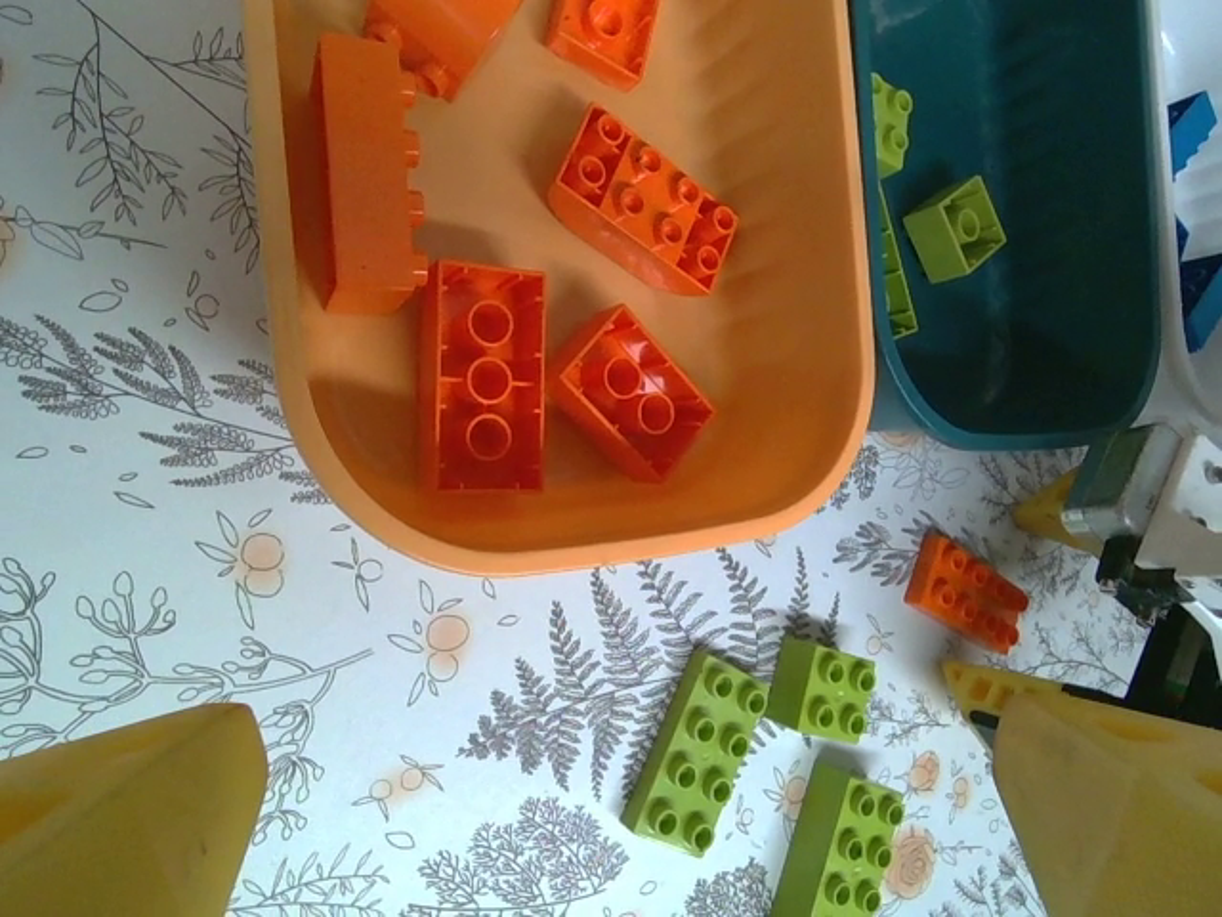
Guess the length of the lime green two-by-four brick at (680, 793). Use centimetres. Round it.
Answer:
approximately 6 centimetres
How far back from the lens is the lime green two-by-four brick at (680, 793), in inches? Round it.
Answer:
approximately 10 inches
